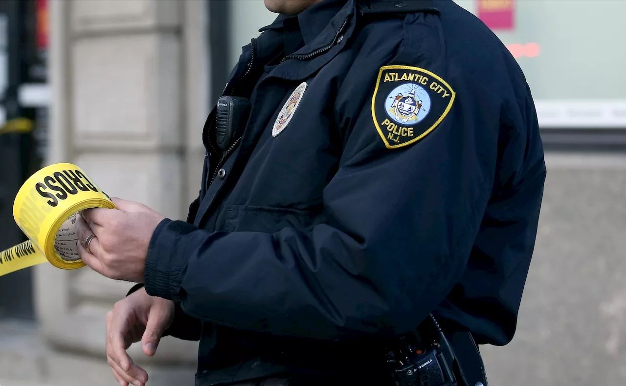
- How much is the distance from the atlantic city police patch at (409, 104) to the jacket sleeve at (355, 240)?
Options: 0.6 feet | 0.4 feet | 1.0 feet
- 0.6 feet
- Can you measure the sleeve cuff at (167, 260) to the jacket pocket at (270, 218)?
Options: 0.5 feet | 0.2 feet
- 0.5 feet
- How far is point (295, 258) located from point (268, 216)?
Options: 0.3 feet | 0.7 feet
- 0.3 feet
